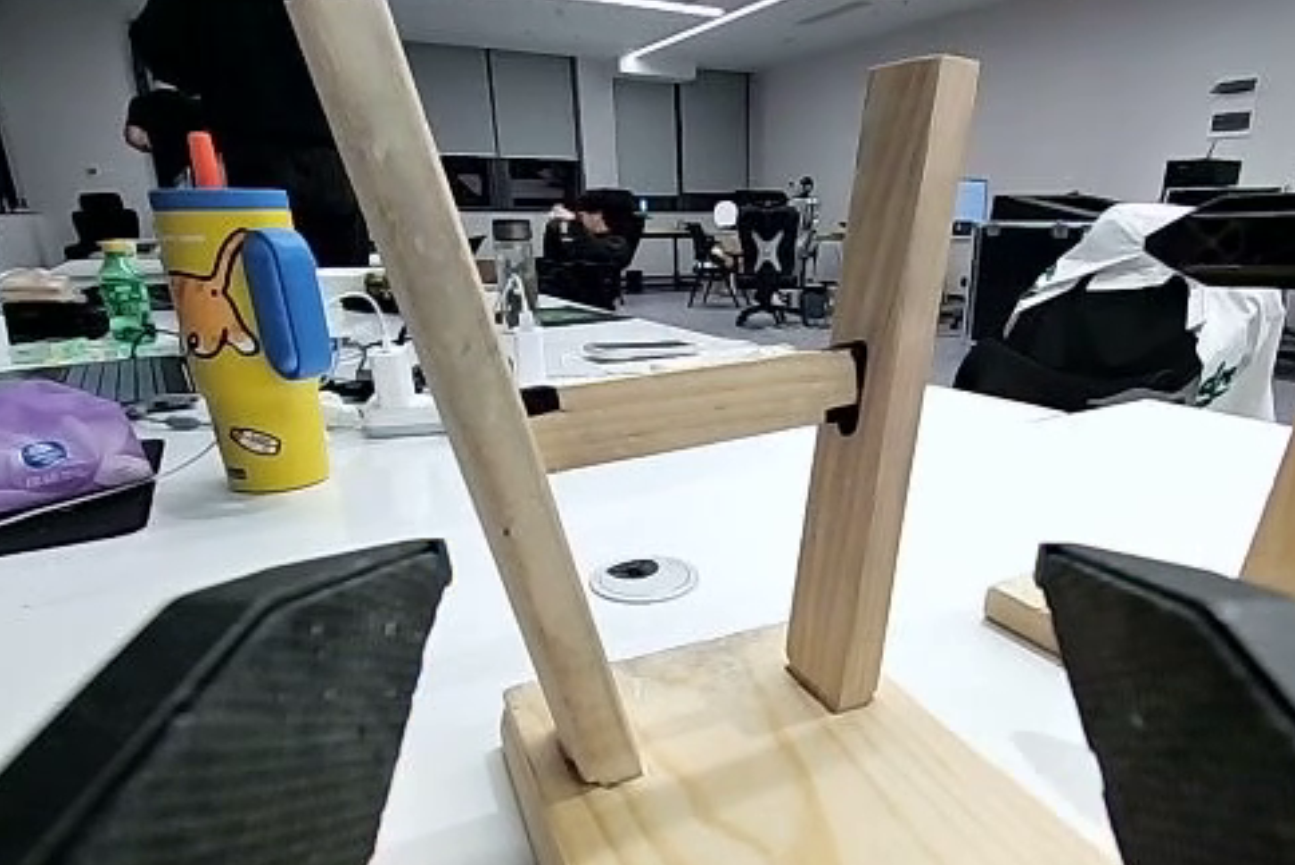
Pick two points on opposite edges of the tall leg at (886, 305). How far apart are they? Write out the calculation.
True span ≈ 20.5 cm
Edge pixels: (822, 703), (926, 61)
Span in pixels = sqrt((926 - 822)^2 + (703 - 61)^2) = 650 px
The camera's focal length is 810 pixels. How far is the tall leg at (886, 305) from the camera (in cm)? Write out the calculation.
Depth = focal length * true span / span in pixels = 810 * 20.5 / 650 = 25.5 cm
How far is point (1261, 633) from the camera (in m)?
0.065
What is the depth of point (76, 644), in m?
0.393
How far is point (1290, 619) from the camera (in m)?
0.067
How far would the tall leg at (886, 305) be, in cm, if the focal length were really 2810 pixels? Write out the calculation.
Depth = focal length * true span / span in pixels = 2810 * 20.5 / 650 = 88.6 cm
